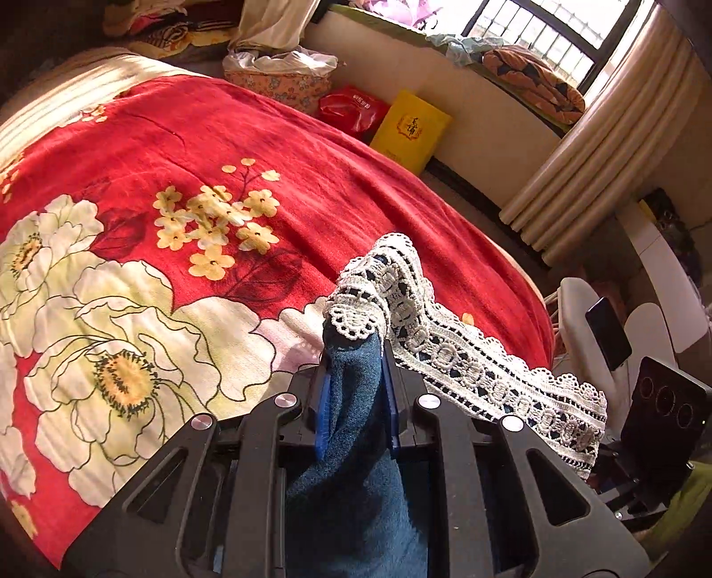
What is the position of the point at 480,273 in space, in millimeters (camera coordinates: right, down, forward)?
(116, -10, 236)

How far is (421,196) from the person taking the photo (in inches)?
10.27

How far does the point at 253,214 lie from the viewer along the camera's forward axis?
0.178 meters

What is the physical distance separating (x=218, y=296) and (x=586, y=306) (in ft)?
2.157

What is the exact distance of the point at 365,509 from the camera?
0.072 m

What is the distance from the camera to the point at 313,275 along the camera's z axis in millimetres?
171

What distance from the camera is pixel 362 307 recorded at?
0.109m

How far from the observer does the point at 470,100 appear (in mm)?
1017

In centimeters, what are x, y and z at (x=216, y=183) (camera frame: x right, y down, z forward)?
(-10.6, -7.7, 18.2)

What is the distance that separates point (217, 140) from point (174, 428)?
241mm

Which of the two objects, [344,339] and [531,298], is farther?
[531,298]

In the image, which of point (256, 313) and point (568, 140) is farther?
point (568, 140)

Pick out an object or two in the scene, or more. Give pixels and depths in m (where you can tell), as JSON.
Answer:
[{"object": "wide white lace hem", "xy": [450, 351]}, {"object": "red bag", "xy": [352, 109], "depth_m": 1.160}, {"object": "pants", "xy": [356, 427], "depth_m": 0.085}, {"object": "red floral blanket", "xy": [223, 147], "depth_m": 0.208}, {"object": "yellow bag", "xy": [410, 129], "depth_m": 1.095}]

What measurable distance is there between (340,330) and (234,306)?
76 millimetres

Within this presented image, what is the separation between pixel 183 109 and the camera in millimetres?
229

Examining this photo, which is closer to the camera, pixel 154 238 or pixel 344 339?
pixel 344 339

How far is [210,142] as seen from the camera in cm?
20.8

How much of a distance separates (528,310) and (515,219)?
114.4cm
